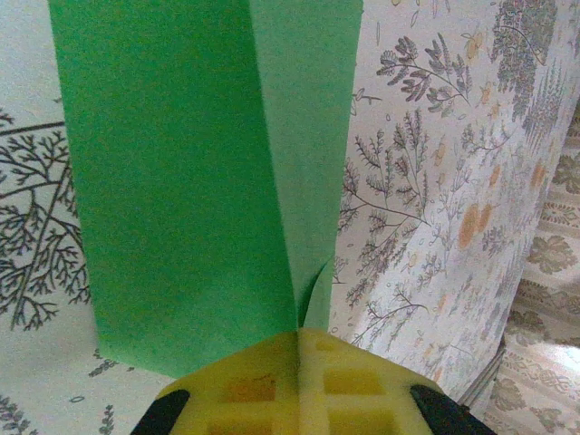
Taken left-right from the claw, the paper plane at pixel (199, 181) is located 3 centimeters to the left.
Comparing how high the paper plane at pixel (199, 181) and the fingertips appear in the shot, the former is higher.
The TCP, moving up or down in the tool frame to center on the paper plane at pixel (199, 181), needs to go 4 centimeters up.
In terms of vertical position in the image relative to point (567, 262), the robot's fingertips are further down.
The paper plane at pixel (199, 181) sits 9 centimeters from the camera.
